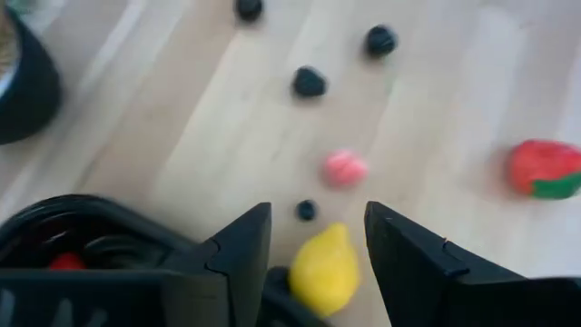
Checking: how far is the pink berry at (345, 168) from my camera right now? Answer: 214 millimetres
Checking: how far is the yellow lemon at (324, 267) from my camera right now? Answer: 187 millimetres
Checking: how far is the spot at (160, 94) from my camera right now? Answer: 235 millimetres
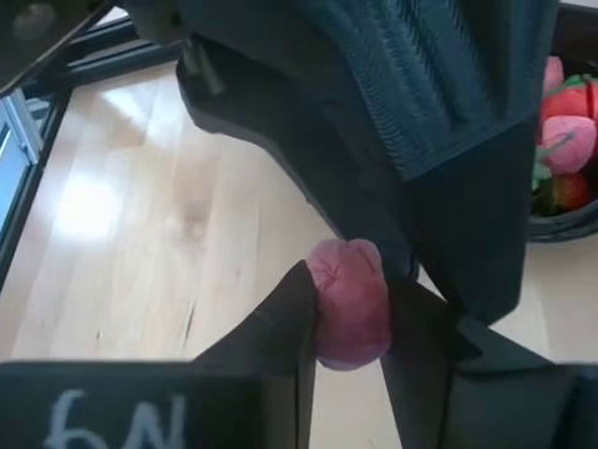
Checking: how far is the pinkish berry at (346, 303) from my camera right now? Answer: 89 millimetres
Checking: how far is the spot at (364, 146) from my camera right now? Answer: 63 millimetres
Checking: how far is the spot at (566, 104) from my camera right now? Answer: 230 millimetres
